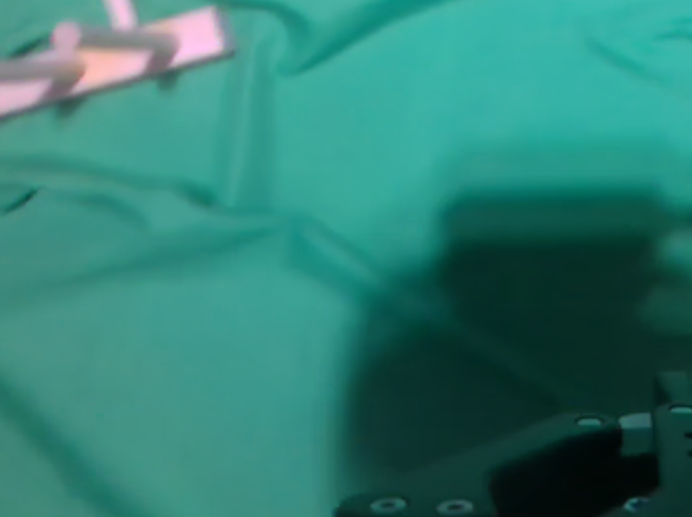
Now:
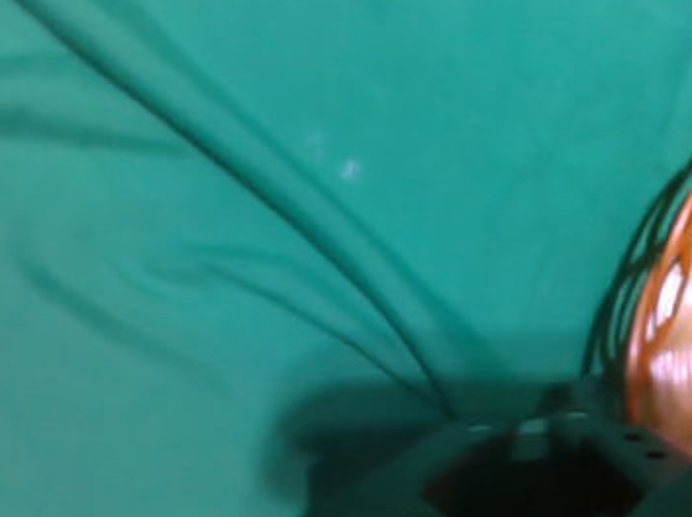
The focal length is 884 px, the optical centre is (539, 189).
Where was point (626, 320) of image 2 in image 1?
out of view
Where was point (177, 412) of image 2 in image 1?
[668, 106]
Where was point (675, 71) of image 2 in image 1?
out of view
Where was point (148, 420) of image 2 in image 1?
[654, 111]
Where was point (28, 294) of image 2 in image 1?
[589, 51]
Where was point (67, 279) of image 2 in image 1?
[607, 41]
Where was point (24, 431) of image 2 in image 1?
[597, 120]
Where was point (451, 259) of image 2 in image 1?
out of view
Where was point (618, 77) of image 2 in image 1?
out of view
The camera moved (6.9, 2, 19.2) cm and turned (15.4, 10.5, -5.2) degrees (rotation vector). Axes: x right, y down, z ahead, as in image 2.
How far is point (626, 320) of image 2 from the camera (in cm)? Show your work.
In image 1: out of view, so can't triangulate
Depth by eye ≈ 24.3 cm
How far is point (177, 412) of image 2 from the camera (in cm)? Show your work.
In image 1: (668, 106)
Lens distortion: small
Without the rotation = (668, 106) rotated by (-15.4, -10.5, 5.2) degrees = (501, 350)
Shift in x = 501 - 177 = 324 px
Pixels from centre = 501 - 539 = -38 px
Depth = (focal length × move right - pixels from centre × move ahead) / shift = (884 × 6.9 - (-38) × 19.2) / 324 = (6099.6 - (-729.6)) / 324 = 6829.2 / 324 = 21.1 cm
